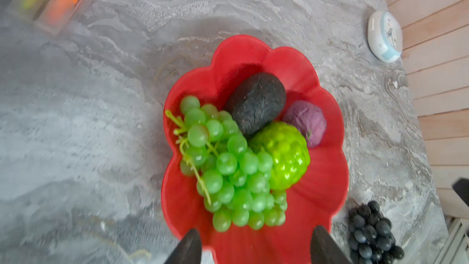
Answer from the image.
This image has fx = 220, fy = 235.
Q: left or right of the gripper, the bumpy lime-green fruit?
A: Right.
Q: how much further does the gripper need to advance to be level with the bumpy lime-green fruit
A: 5.3 inches.
